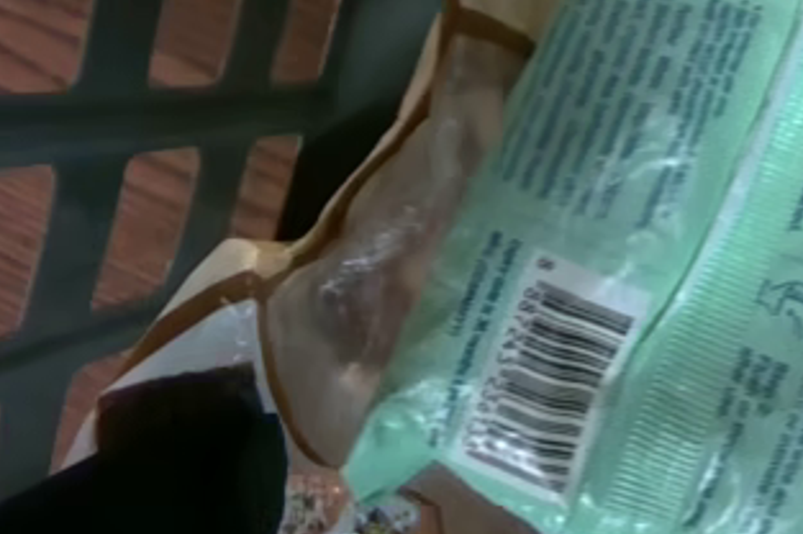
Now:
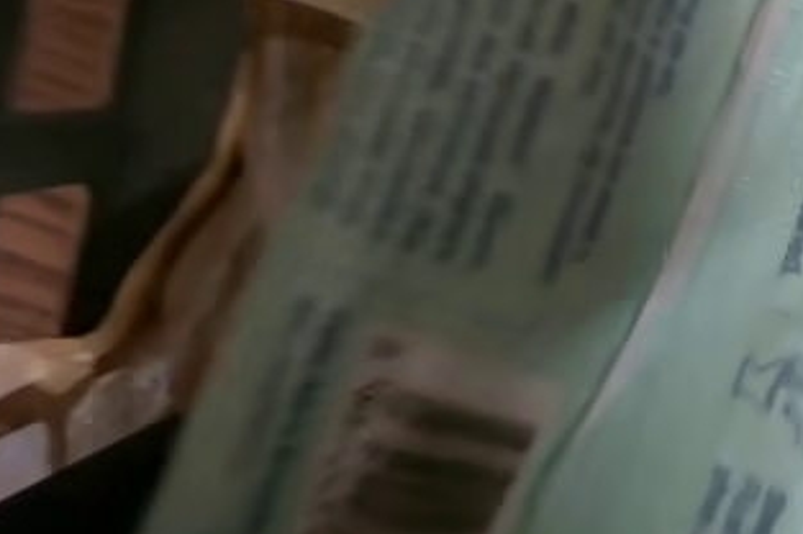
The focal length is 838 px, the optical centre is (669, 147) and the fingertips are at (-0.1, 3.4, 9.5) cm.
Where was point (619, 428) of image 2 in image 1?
[684, 321]
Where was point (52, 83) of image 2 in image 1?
[293, 61]
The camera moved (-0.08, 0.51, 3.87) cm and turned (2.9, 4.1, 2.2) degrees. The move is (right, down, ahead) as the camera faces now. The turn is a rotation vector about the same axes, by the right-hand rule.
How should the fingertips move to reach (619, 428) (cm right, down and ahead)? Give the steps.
Same point in image 1: (684, 321)
Lens distortion: small
Corrected for the turn = (684, 321) rotated by (-2.9, -4.1, -2.2) degrees = (631, 366)
Parallax in y = 366 − 428 = -62 px
Pixels from centre = 366 − 147 = 219 px
Depth = (focal length × move down − pixels from centre × move ahead) ÷ parallax = (838 × 0.51 − 219 × 3.87) ÷ (-62) = (427.38 − 847.53) ÷ (-62) = -420.15 ÷ (-62) = 6.8 cm
Right of the camera = (x − centre x) × depth ÷ focal length = (619 − 669) × 6.8 ÷ 838 = -0.4 cm
Down from the camera = (y − centre y) × depth ÷ focal length = (428 − 147) × 6.8 ÷ 838 = 2.3 cm
Offset = (right, down, depth) − fingertips = (-0.4, 2.3, 6.8) − (-0.1, 3.4, 9.5) = (-0.3, -1.1, -2.7) cm
Between the fingers? no
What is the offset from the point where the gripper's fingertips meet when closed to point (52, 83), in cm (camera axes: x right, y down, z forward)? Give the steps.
Same point in image 1: (293, 61)
Lens distortion: small
Corrected for the turn = (293, 61) rotated by (-2.9, -4.1, -2.2) degrees = (218, 117)
Parallax in x = 218 − 52 = 166 px
Pixels from centre = 218 − 669 = -451 px
Depth = (focal length × move right − pixels from centre × move ahead) ÷ parallax = (838 × (-0.08) − (-451) × 3.87) ÷ 166 = (-67.04 − (-1745.37)) ÷ 166 = 1678.33 ÷ 166 = 10.1 cm
Right of the camera = (x − centre x) × depth ÷ focal length = (52 − 669) × 10.1 ÷ 838 = -7.4 cm
Down from the camera = (y − centre y) × depth ÷ focal length = (83 − 147) × 10.1 ÷ 838 = -0.8 cm
Offset = (right, down, depth) − fingertips = (-7.4, -0.8, 10.1) − (-0.1, 3.4, 9.5) = (-7.3, -4.2, 0.6) cm
Between the fingers? no
